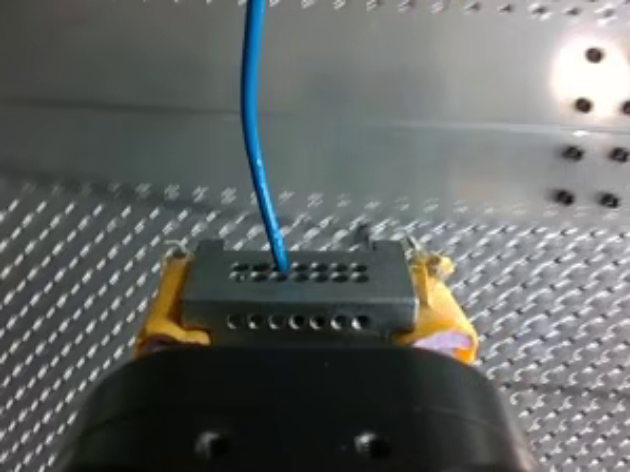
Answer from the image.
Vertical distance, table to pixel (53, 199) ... 0.0 cm
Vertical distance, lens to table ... 41.9 cm
